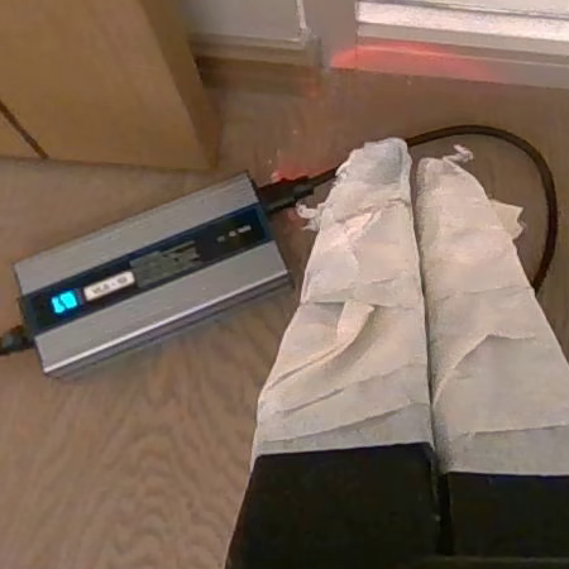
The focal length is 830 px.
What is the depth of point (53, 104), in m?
0.67
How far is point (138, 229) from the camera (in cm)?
72.2
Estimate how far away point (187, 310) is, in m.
0.70
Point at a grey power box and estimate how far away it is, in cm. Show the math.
Pixel: (186, 258)
Edge pixels: (26, 325), (269, 229)
Size in the image = √((269 − 26)² + (325 − 229)²) = 261 px
True size ≈ 22.0 cm
Depth = focal length × true size / size in the image = 830 × 22.0 / 261 = 70.0 cm
